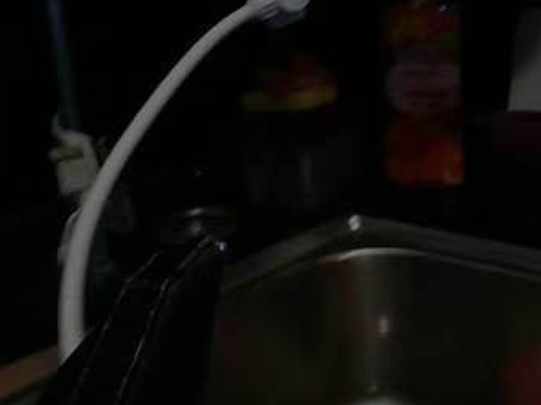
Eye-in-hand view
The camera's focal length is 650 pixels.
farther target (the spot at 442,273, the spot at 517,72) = The spot at 517,72
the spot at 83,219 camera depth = 15.7 in
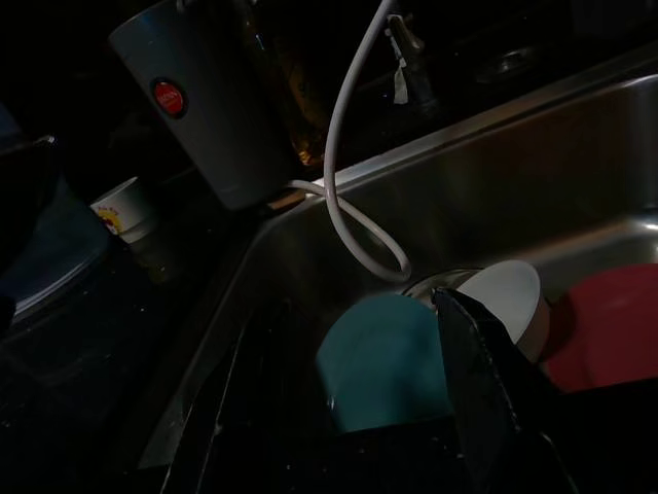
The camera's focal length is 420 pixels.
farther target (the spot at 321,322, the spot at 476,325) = The spot at 321,322
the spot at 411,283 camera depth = 19.5 in
